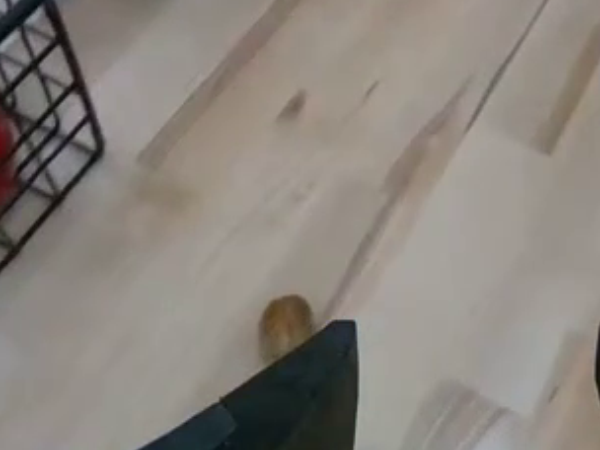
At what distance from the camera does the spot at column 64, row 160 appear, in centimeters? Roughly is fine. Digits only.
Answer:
33
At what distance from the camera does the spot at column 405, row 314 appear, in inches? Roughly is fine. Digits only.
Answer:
11
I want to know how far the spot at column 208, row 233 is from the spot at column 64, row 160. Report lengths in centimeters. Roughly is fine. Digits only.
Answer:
8
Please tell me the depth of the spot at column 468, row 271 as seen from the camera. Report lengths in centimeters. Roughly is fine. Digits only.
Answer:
29
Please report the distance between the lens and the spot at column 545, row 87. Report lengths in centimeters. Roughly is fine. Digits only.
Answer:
33
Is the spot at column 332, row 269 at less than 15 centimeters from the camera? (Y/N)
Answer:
N.
